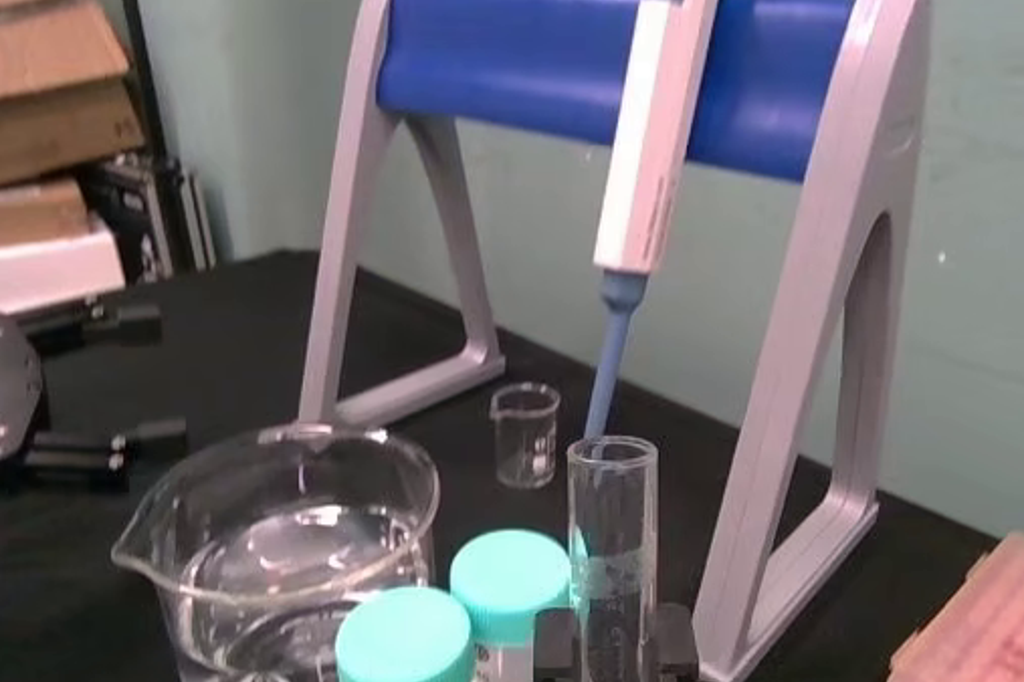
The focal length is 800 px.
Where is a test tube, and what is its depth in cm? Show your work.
Position in the image: (619, 676)
Opposite edges: (575, 614), (652, 614)
Span in pixels = 652 - 575 = 77 px
True span ≈ 1.5 cm
Depth = focal length × true span / span in pixels = 800 × 1.5 / 77 = 15.6 cm
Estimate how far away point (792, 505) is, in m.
0.456
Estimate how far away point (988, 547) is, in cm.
41.9
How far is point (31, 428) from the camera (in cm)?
32.0
